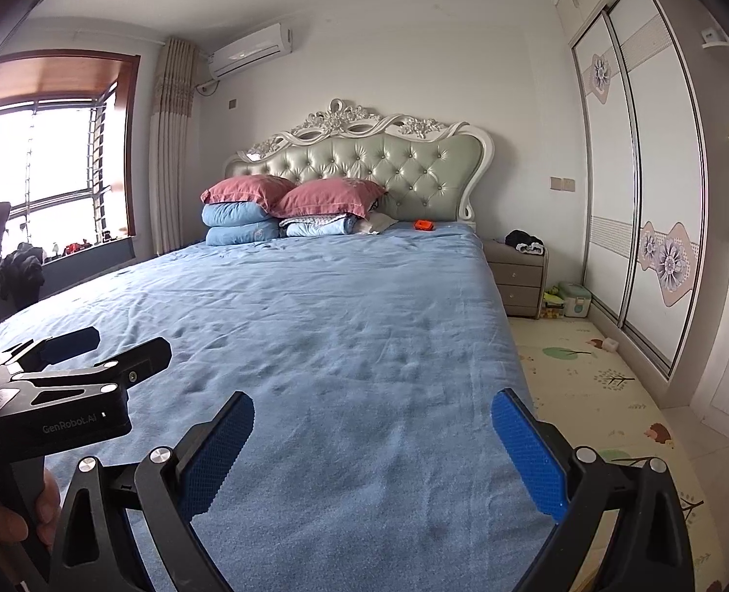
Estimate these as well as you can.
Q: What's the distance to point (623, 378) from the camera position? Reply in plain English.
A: About 95 centimeters from the camera.
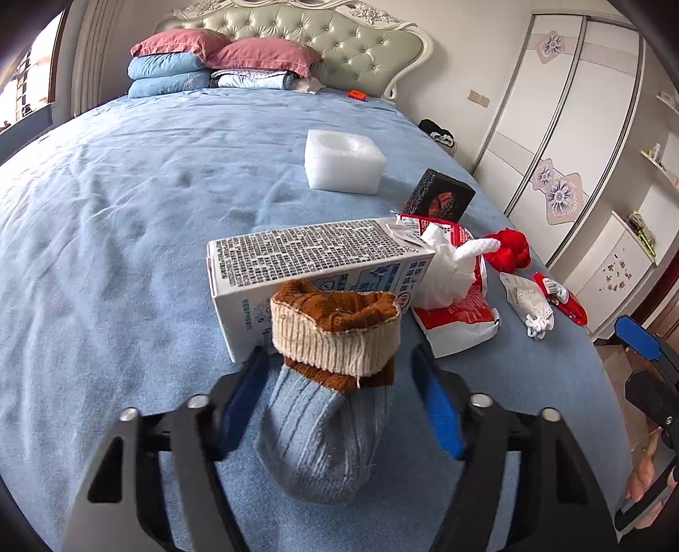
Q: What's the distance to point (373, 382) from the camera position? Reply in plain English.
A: About 8 centimeters from the camera.
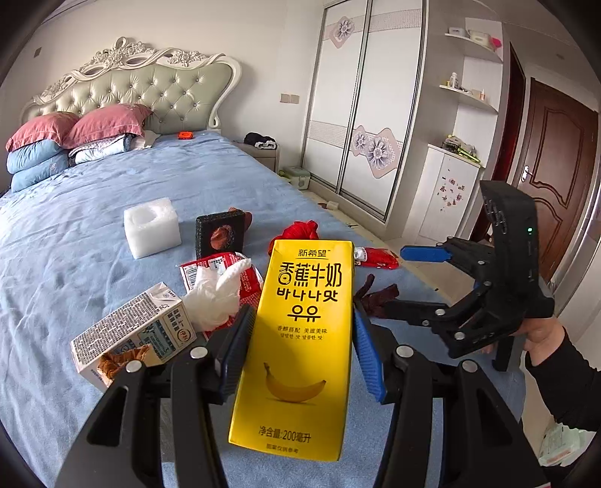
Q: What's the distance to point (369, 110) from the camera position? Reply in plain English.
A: About 143 centimeters from the camera.
